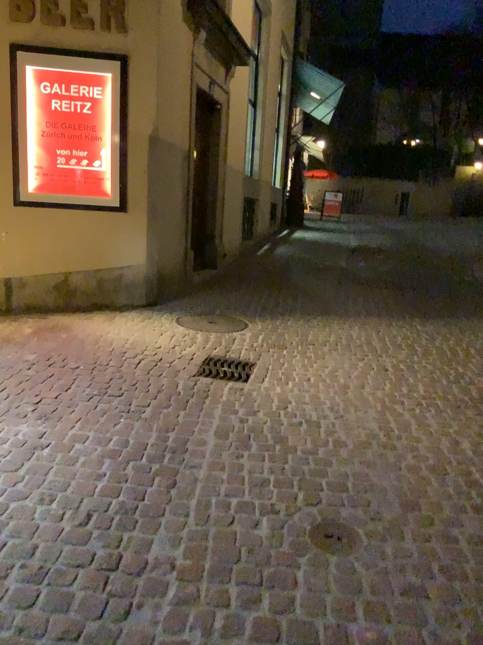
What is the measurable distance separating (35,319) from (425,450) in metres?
3.60

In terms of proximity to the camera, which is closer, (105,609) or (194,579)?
(105,609)

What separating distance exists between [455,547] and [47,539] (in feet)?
4.97

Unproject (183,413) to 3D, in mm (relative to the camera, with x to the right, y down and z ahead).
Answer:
(-333, 571, 3125)

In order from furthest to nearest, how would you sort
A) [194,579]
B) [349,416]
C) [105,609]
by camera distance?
[349,416]
[194,579]
[105,609]

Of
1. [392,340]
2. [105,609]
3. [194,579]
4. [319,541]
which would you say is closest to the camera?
[105,609]

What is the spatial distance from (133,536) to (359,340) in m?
3.24

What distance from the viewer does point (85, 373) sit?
362cm

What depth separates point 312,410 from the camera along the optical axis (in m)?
3.26

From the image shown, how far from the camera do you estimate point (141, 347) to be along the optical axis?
4.27 metres

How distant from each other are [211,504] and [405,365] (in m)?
2.41

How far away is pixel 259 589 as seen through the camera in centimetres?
177

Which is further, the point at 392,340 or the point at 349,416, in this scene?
the point at 392,340

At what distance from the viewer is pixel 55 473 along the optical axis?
2.34m

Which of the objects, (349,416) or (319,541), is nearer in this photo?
(319,541)

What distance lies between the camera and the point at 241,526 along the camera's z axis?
6.90ft

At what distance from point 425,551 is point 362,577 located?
31 cm

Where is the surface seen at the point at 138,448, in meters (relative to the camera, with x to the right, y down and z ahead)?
(-0.51, 0.66, 2.64)

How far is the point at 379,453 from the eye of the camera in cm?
273

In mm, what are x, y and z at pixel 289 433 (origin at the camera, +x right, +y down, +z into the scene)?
(268, 647, 2932)

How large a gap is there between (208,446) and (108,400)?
0.79 meters

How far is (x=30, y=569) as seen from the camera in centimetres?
177

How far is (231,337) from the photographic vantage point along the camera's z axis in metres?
4.72
